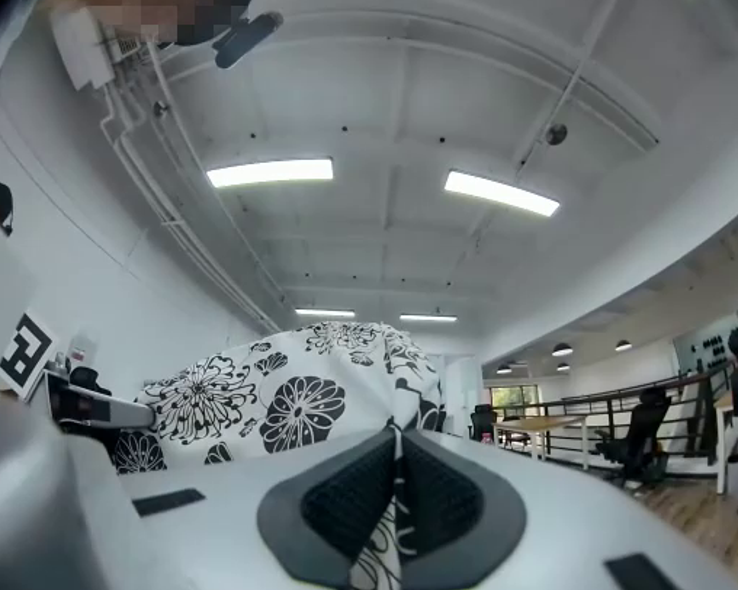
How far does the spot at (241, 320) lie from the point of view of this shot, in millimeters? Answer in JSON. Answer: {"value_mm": 3961}
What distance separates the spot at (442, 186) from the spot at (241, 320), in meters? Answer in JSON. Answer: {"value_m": 4.028}
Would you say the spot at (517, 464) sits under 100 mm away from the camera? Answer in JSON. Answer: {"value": true}
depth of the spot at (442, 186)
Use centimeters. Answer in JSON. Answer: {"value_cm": 244.4}
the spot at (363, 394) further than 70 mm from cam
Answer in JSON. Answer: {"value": true}
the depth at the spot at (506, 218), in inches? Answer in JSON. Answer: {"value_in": 102.4}
